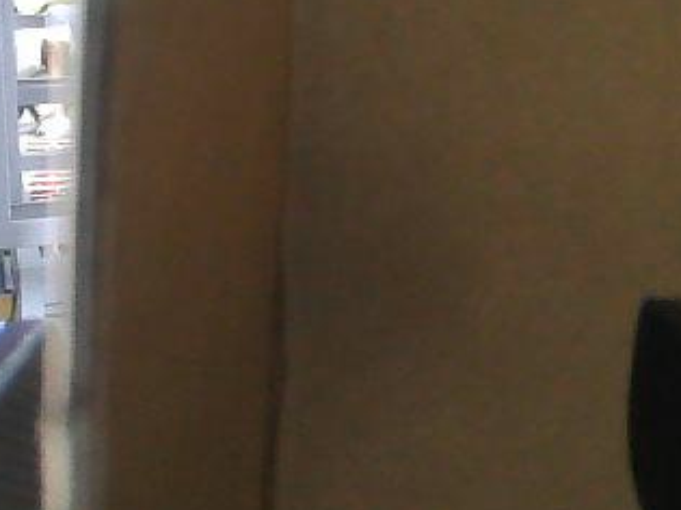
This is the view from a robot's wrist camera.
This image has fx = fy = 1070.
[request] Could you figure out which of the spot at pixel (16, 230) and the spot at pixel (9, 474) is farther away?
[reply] The spot at pixel (16, 230), it's more distant.
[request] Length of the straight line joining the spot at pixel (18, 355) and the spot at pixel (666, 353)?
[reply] 2.5in or so.
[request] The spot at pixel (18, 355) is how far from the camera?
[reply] The depth is 4.2in.
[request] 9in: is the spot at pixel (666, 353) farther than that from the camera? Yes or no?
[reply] No
